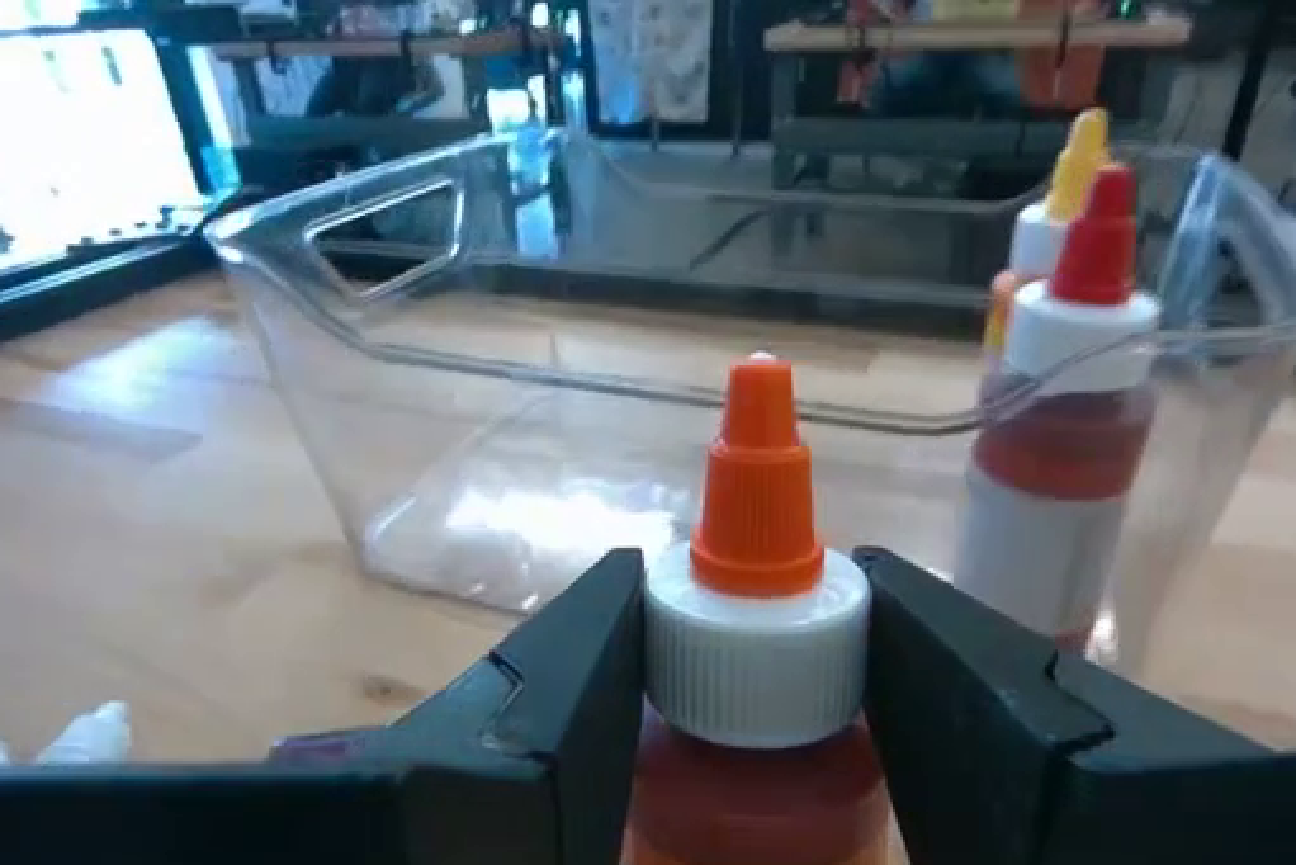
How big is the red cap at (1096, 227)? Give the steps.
Real size ≈ 2.5 cm
Opposite edges: (1090, 302), (1101, 168)
Size in pixels = √((1101 − 1090)² + (302 − 168)²) = 134 px
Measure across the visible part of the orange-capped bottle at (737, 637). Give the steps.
Real size ≈ 2.4 cm
Opposite edges: (648, 630), (865, 648)
Size in pixels = √((865 − 648)² + (648 − 630)²) = 218 px
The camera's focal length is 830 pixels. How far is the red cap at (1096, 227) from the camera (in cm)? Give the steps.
Depth = focal length × real size ÷ size in pixels = 830 × 2.5 ÷ 134 = 15.5 cm
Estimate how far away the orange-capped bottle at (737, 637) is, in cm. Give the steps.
Depth = focal length × real size ÷ size in pixels = 830 × 2.4 ÷ 218 = 9.1 cm
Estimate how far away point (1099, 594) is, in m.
0.19
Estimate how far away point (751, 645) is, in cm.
8.6
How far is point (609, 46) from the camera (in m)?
2.90
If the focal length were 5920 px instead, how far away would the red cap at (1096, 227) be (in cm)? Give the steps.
Depth = focal length × real size ÷ size in pixels = 5920 × 2.5 ÷ 134 = 110.4 cm
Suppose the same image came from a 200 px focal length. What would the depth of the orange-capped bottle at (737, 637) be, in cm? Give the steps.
Depth = focal length × real size ÷ size in pixels = 200 × 2.4 ÷ 218 = 2.2 cm
